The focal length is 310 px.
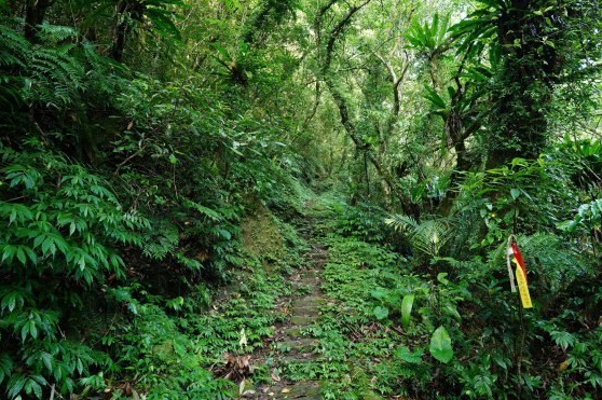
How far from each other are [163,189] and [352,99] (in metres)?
7.66

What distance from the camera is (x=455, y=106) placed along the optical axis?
5.64 m

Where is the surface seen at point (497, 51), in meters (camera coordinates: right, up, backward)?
(2.83, 2.14, -4.40)

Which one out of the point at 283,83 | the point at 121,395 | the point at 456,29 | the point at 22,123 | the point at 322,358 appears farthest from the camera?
the point at 283,83

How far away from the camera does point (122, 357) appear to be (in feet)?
8.26

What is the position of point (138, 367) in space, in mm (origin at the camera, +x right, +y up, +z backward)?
(-1264, -1302, -2503)

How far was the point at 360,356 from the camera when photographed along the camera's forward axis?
11.3ft

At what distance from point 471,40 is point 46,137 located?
5808 mm

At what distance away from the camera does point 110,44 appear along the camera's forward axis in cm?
404

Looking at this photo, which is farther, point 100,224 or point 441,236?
point 441,236

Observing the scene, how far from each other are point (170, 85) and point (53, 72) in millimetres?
1417

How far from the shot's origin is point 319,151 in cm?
1746

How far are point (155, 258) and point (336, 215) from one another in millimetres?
6092

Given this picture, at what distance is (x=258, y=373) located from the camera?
315cm

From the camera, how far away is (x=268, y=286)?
478 cm

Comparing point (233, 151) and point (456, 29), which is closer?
point (233, 151)

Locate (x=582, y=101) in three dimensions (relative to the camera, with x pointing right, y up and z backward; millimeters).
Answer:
(3418, 1195, -3708)

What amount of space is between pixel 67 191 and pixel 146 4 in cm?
283

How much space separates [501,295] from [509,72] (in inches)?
115

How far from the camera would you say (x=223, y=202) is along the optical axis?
187 inches

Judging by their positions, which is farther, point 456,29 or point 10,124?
point 456,29

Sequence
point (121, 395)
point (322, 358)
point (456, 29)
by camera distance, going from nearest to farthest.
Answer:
1. point (121, 395)
2. point (322, 358)
3. point (456, 29)

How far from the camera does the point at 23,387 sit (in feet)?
6.12
